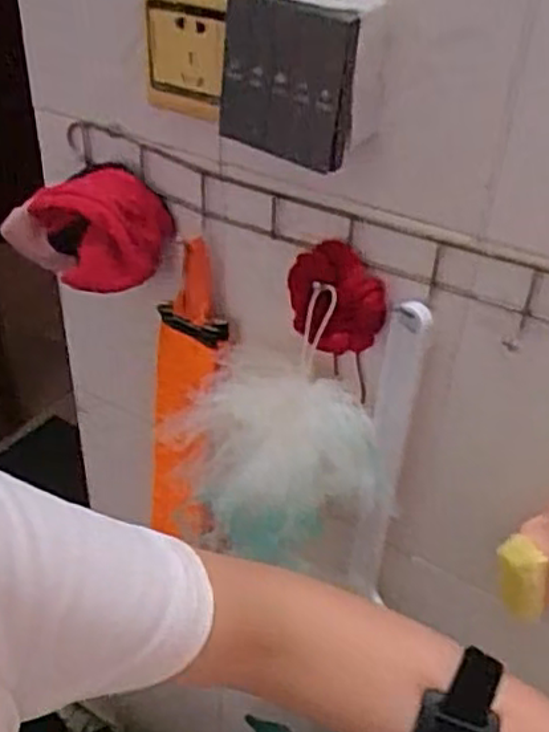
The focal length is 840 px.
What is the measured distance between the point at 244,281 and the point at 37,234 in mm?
178

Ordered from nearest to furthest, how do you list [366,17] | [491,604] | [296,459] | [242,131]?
[366,17] → [242,131] → [296,459] → [491,604]

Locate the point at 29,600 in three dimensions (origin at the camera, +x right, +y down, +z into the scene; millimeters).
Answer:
(-84, 80, 277)

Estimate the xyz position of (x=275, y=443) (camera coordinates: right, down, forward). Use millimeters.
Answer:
(0, 57, 611)

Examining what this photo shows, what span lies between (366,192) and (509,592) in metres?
0.30

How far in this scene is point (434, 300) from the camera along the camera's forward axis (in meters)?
0.57

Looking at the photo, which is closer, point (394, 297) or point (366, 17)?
point (366, 17)

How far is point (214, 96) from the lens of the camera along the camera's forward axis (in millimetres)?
559

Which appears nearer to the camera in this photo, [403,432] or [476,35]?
[476,35]

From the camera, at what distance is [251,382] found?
634 millimetres

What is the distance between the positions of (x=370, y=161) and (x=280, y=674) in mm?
327

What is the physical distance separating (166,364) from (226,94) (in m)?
0.24

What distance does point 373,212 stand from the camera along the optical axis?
1.865ft

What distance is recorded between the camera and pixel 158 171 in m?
0.65

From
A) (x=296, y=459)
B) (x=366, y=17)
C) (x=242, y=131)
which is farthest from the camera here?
(x=296, y=459)

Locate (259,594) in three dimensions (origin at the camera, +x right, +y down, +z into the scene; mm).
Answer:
(-7, 108, 387)

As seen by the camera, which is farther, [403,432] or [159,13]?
[403,432]

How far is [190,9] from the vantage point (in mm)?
542

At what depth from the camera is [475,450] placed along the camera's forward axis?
2.056ft

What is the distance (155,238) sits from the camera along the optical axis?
0.66m

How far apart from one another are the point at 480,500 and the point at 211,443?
211mm

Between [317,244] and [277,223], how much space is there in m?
0.04

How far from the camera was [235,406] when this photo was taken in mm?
630
